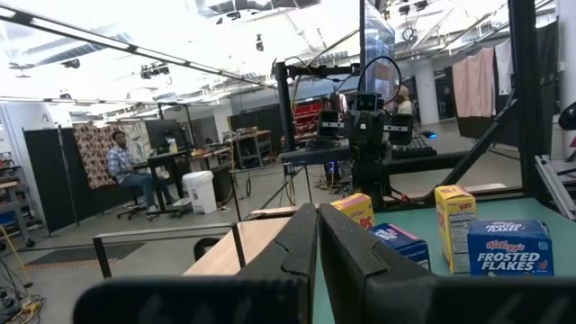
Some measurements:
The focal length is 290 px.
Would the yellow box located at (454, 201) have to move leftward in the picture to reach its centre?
yes

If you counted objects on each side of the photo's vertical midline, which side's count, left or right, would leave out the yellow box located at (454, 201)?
left

